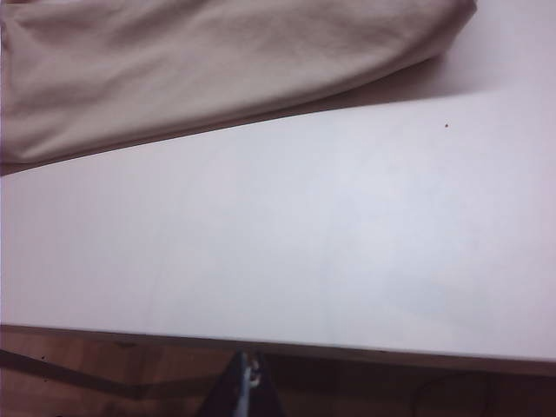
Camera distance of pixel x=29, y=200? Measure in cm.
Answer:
36.9 cm
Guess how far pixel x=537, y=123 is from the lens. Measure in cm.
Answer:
21.6 cm
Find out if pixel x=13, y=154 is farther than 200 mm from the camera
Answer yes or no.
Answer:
Yes
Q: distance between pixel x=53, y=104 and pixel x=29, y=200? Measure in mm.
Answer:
109 mm
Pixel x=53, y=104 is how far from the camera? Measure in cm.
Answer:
41.2 cm
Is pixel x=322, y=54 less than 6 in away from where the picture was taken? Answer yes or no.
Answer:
No
